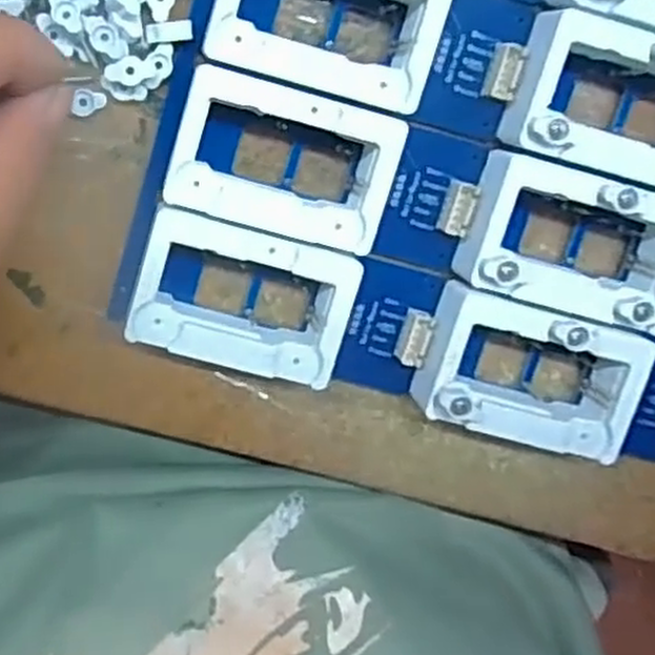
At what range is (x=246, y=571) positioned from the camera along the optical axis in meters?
0.247

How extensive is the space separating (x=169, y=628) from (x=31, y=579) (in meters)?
0.041

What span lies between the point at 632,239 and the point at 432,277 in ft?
0.205

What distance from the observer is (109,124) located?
217 mm

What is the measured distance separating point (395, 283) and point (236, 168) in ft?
0.197

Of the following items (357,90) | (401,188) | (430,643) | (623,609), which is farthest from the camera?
(623,609)

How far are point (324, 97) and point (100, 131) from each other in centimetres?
6.5

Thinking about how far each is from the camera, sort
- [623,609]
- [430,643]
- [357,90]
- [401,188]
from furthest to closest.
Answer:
[623,609]
[430,643]
[401,188]
[357,90]

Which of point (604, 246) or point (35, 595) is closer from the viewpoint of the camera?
point (35, 595)

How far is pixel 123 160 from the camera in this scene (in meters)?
0.222

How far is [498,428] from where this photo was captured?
0.823ft

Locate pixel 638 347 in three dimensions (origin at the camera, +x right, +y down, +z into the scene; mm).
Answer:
(89, 3, 253)

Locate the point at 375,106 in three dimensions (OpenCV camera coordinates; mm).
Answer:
(13, -61, 216)

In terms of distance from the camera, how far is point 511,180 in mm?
229

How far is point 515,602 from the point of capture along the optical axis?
1.020 ft

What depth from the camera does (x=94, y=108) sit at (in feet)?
0.696

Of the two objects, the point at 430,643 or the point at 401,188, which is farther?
the point at 430,643

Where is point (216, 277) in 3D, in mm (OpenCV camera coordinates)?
(-34, -16, 240)

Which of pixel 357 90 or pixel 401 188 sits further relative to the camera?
pixel 401 188

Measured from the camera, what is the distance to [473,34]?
22.8 centimetres

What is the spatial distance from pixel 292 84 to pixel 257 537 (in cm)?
13.4

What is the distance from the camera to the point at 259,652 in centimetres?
24.1

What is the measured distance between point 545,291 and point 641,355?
3.6 centimetres
